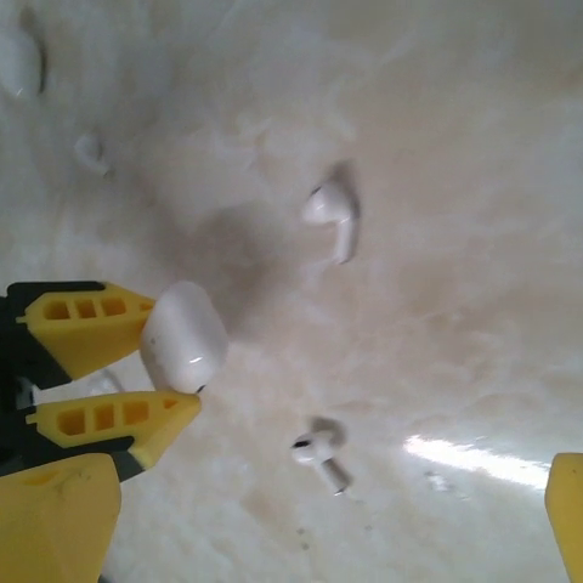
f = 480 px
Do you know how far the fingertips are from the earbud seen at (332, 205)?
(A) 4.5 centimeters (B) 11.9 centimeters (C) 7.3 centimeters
B
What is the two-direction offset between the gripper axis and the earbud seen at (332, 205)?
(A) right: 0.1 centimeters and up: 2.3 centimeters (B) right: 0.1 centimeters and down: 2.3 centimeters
A
